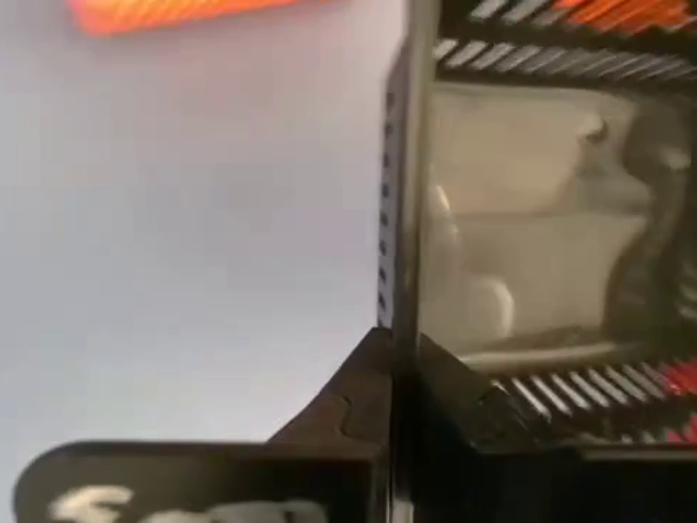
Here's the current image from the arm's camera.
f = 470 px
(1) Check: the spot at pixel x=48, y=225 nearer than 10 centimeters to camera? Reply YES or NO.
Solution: NO
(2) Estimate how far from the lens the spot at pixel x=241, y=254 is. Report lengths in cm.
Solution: 20.7 centimeters
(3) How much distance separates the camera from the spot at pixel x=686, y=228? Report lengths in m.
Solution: 0.197 meters
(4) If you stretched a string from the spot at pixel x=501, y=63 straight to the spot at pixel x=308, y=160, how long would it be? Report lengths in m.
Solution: 0.095 meters
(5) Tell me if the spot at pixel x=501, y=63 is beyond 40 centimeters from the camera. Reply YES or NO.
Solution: NO
